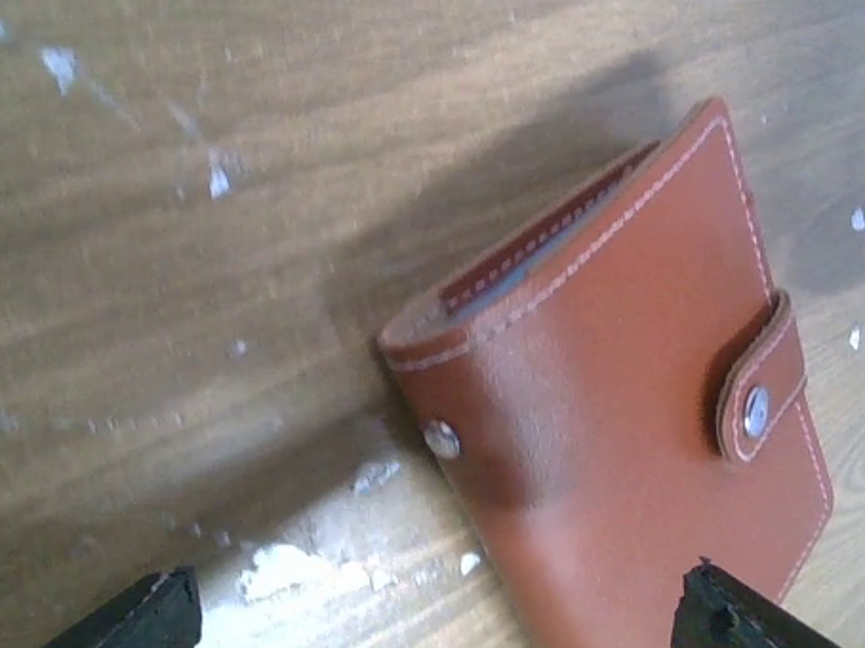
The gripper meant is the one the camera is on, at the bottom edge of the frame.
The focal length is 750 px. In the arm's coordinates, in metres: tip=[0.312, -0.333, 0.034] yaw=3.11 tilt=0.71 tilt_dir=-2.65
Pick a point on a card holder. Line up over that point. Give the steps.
Card holder: pixel (603, 378)
Where the gripper would land: (345, 562)
Error right in the image ~ 0.034 m
Error up in the image ~ 0.027 m
Image right, in the arm's axes = (cos(yaw), sin(yaw)) = (cos(3.11), sin(3.11)) = (-1.000, 0.032)
Image up, in the arm's axes = (-sin(yaw), cos(yaw)) = (-0.032, -1.000)
Move = error right * image right + error up * image up = 0.034 * (-1.000, 0.032) + 0.027 * (-0.032, -1.000) = (-0.035, -0.026) m
Target = tip + move = (0.312, -0.333) + (-0.035, -0.026) = (0.277, -0.359) m
Length of the move = sqrt((-0.035)**2 + (-0.026)**2) = 0.044 m
Lined up to begin with (within 0.02 m)? 0.044 >= 0.02, so no
